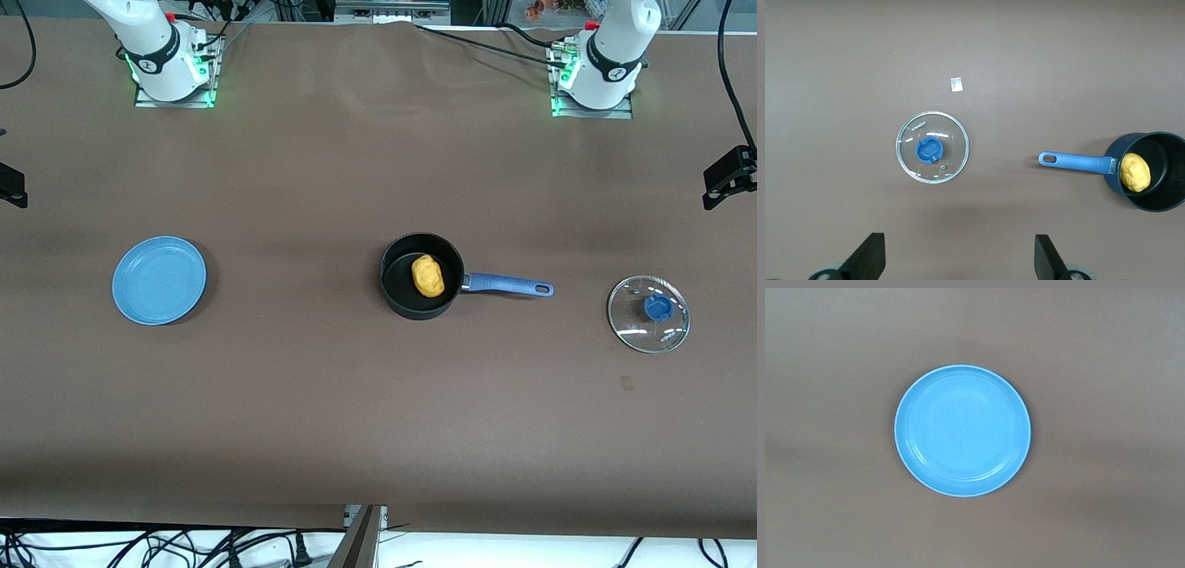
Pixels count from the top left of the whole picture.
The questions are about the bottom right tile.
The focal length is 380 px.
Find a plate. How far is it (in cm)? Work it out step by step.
Position in the image: (962, 430)
Endpoints: (894, 430), (1031, 430)
Size in pixels = 1031 - 894 = 137 px
Physical size: about 20.1 cm
Distance from the camera = focal length * physical size / size in pixels = 380 * 20.1 / 137 = 55.8 cm
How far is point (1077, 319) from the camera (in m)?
0.54
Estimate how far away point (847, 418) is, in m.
0.56
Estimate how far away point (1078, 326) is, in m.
0.54
